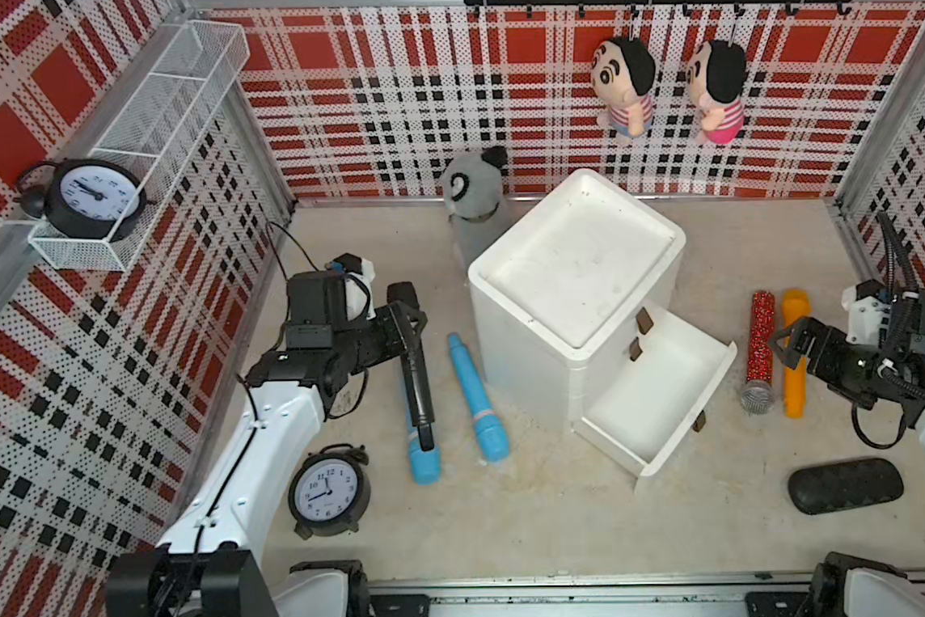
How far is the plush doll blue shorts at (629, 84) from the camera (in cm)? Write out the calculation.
Actual size ~ 16.1 cm
Edge pixels: (609, 40), (649, 129)
Apparent size = sqrt((649 - 609)**2 + (129 - 40)**2) = 98 px
Focal length ~ 590 px
Depth = focal length * actual size / apparent size = 590 * 16.1 / 98 = 96.9 cm
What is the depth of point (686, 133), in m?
1.18
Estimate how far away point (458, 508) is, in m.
0.85
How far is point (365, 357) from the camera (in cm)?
71.5
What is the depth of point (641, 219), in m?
0.87
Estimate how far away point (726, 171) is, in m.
1.25
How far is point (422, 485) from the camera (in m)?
0.86
